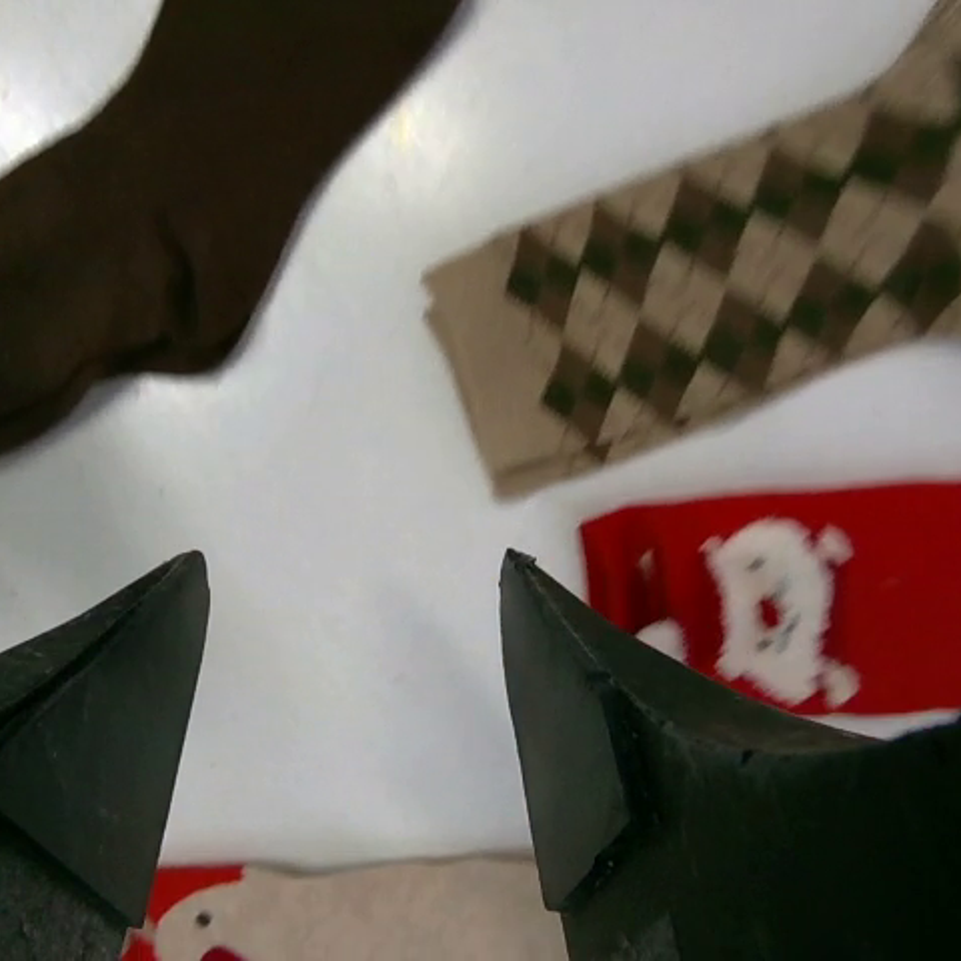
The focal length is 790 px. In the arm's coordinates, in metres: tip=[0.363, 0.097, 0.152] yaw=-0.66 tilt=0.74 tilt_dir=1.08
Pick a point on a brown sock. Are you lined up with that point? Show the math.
Brown sock: pixel (125, 251)
Spot straight below the gripper: (427, 472)
Error right in the picture: about -0.110 m
Error up in the picture: about 0.079 m
Picture right, in the arm's axes = (cos(yaw), sin(yaw)) = (cos(-0.66), sin(-0.66)) = (0.790, -0.613)
Picture up, in the arm's axes = (-sin(yaw), cos(yaw)) = (0.613, 0.790)
Move = error right * picture right + error up * picture up = -0.110 * (0.790, -0.613) + 0.079 * (0.613, 0.790) = (-0.038, 0.130) m
Target = tip + move = (0.363, 0.097) + (-0.038, 0.130) = (0.325, 0.227) m
Length of the move = sqrt((-0.038)^2 + 0.130^2) = 0.135 m
Lined up (within 0.02 m)? 0.135 >= 0.02, so no
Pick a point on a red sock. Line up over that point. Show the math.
Red sock: pixel (849, 601)
Spot straight below the gripper: (427, 472)
Error right in the picture: about 0.144 m
Error up in the picture: about -0.039 m
Picture right, in the arm's axes = (cos(yaw), sin(yaw)) = (cos(-0.66), sin(-0.66)) = (0.790, -0.613)
Picture up, in the arm's axes = (-sin(yaw), cos(yaw)) = (0.613, 0.790)
Move = error right * picture right + error up * picture up = 0.144 * (0.790, -0.613) + (-0.039) * (0.613, 0.790) = (0.090, -0.119) m
Target = tip + move = (0.363, 0.097) + (0.090, -0.119) = (0.453, -0.022) m
Length of the move = sqrt(0.090^2 + (-0.119)^2) = 0.149 m
Lined up to begin with (within 0.02 m)? 0.149 >= 0.02, so no
